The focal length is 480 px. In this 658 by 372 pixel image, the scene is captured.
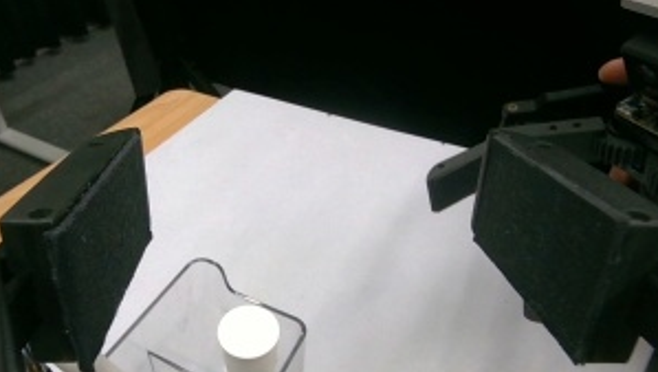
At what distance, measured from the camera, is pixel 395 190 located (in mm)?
436

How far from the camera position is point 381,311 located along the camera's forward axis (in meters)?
0.330

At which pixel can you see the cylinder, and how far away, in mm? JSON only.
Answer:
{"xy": [247, 335], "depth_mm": 204}

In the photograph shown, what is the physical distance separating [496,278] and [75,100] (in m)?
1.903

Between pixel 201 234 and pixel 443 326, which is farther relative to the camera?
pixel 201 234

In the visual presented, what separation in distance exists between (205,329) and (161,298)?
0.050 meters

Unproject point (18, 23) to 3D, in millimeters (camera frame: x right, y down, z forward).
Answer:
(-1369, -722, 1959)

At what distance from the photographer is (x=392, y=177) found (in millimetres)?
451

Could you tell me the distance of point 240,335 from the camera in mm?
204

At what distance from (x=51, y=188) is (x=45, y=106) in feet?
6.681

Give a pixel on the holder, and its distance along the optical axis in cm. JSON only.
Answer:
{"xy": [179, 318], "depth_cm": 22.3}

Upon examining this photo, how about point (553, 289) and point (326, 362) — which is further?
point (326, 362)

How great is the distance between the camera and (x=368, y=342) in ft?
1.021

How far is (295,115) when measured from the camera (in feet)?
1.741

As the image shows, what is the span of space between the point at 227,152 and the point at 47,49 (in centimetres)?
221.9

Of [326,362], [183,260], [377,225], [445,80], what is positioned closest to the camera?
[326,362]

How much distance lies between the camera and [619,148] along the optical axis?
0.232 meters

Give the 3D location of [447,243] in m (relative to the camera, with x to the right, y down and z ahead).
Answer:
(0.092, 0.045, 0.386)

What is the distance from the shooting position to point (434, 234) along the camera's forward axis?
1.291 feet
